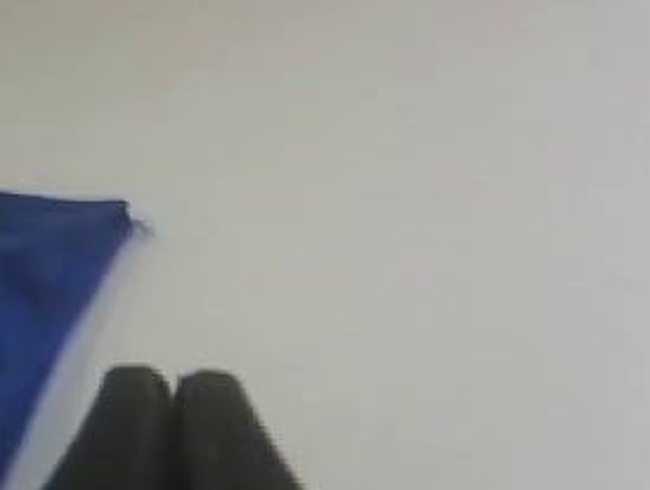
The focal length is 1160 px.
1. Pixel <641, 48> is how far from the camera? Round it.
Around 0.59 meters.
2. Depth to pixel <166, 133>, please. Round it.
Around 0.55 meters.
3. Work out how far pixel <377, 136> is from the camera's viewpoint. Round it.
Around 0.54 meters.
4. In this picture, how far from the camera is pixel <639, 124>? Round it.
Around 0.54 meters.
